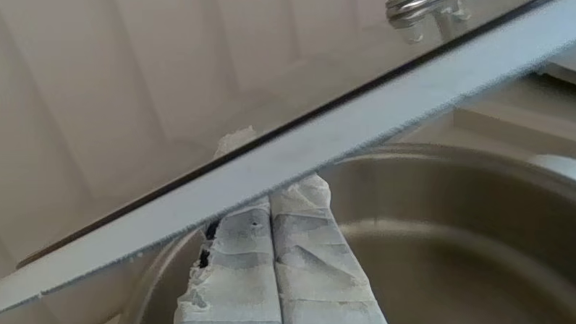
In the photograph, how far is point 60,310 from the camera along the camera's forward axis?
0.38 m

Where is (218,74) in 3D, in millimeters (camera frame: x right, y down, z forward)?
(-59, -73, 397)

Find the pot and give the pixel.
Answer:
(483,278)

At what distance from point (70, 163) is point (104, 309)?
0.496ft

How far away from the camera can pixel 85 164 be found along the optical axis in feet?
1.15

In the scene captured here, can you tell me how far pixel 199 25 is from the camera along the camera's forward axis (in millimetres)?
369

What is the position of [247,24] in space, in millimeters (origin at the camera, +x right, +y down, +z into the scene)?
(-35, -115, 397)

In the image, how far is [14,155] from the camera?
0.31 m

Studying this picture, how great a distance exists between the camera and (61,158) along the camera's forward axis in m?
0.34

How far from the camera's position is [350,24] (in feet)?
1.54

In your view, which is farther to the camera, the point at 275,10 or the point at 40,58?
the point at 275,10

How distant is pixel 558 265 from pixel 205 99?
0.28m

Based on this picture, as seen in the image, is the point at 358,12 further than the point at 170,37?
Yes

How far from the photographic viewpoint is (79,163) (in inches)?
13.62

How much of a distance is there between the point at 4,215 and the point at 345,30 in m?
0.34

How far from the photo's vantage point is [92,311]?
1.308 ft
